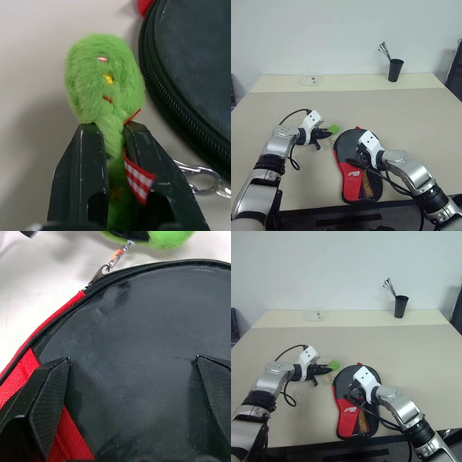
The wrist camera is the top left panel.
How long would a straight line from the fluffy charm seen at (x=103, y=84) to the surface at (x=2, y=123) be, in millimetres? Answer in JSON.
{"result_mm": 67}

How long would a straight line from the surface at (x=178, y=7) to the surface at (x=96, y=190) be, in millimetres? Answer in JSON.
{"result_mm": 134}

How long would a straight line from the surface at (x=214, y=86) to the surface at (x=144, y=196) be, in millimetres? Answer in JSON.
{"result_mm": 85}

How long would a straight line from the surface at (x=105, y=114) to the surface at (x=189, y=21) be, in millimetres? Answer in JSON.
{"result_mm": 96}

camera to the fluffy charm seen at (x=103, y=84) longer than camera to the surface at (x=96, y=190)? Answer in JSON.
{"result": true}

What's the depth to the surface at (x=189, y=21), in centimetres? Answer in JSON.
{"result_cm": 15.0}

